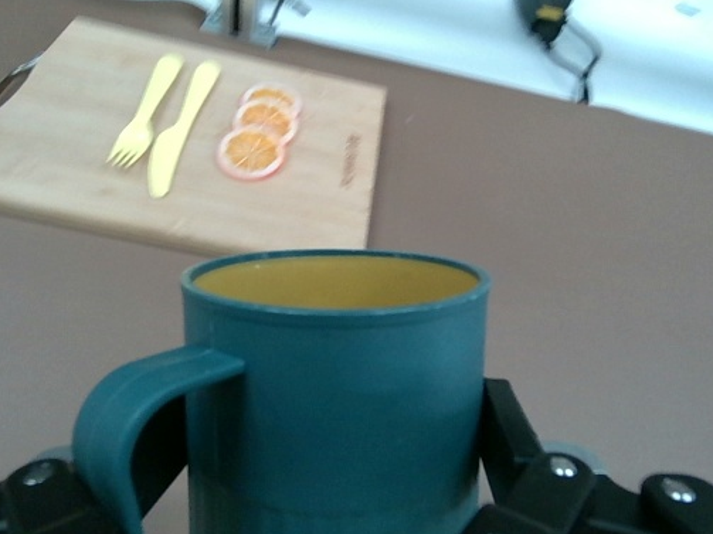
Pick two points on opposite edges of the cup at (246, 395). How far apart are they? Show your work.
Real span ≈ 8.5 cm
Edge pixels: (90, 395), (481, 395)
Span in pixels = 481 − 90 = 391 px
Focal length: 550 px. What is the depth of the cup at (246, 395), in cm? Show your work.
Distance = focal length × real span ÷ span in pixels = 550 × 8.5 ÷ 391 = 12.0 cm
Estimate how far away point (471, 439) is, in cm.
13.1
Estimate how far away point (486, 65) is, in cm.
69.6
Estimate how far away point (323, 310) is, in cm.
10.8
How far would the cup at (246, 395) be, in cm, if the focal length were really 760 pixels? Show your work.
Distance = focal length × real span ÷ span in pixels = 760 × 8.5 ÷ 391 = 16.5 cm
